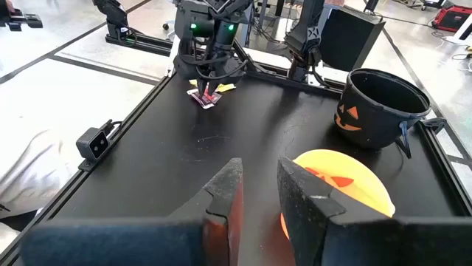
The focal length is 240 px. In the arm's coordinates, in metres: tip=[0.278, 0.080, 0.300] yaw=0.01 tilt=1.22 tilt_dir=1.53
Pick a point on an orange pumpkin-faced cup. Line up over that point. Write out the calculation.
Orange pumpkin-faced cup: at (333, 166)
Going straight down, the gripper lands: below the image
Gap right in the image ≈ 0.180 m
Gap up in the image ≈ 0.193 m
Image right, in the arm's axes = (cos(yaw), sin(yaw)) = (cos(0.01), sin(0.01)) = (1.000, 0.010)
Image up, in the arm's axes = (-sin(yaw), cos(yaw)) = (-0.010, 1.000)
Move = gap right * image right + gap up * image up = 0.180 * (1.000, 0.010) + 0.193 * (-0.010, 1.000) = (0.178, 0.195) m
Goal = tip + move = (0.278, 0.080) + (0.178, 0.195) = (0.456, 0.275) m
Distance to move = sqrt(0.178^2 + 0.195^2) = 0.264 m
Lined up already (within 0.02 m)? 0.264 >= 0.02, so no
